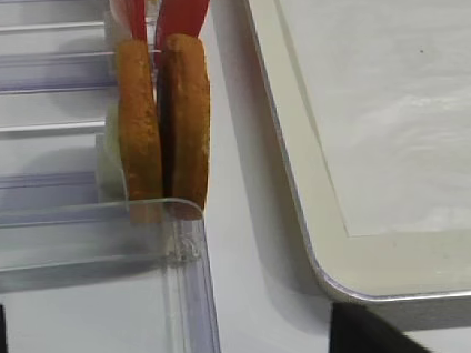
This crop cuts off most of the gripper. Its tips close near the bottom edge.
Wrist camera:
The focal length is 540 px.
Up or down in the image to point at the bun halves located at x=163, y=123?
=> Up
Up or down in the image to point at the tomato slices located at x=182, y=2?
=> Up
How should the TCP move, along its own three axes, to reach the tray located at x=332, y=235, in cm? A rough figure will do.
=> Right by 10 cm, then down by 6 cm, then forward by 19 cm
